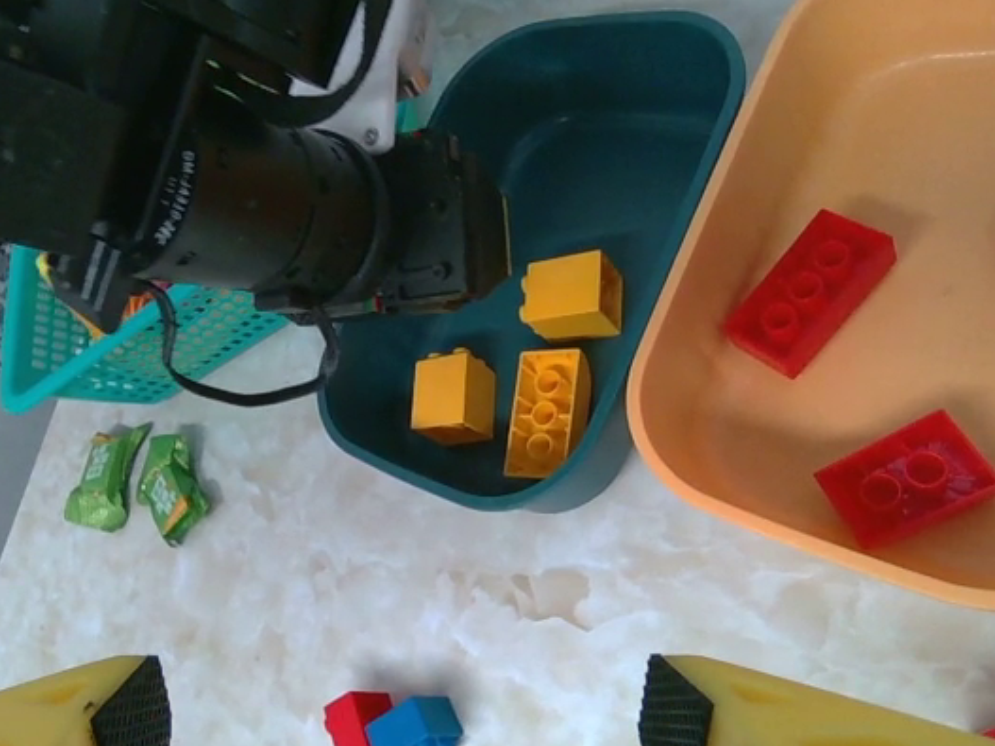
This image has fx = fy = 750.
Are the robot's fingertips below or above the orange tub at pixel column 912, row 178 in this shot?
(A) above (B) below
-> (B)
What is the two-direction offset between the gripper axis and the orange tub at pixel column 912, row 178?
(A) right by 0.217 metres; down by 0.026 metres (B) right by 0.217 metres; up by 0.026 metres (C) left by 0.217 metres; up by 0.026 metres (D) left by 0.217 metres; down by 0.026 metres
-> (B)
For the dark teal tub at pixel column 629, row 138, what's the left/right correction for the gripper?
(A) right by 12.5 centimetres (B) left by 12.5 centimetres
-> (A)
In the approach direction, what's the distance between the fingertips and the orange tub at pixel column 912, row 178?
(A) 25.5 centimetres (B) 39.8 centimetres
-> (A)
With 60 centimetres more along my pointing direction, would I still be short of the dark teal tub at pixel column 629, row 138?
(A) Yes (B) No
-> (B)
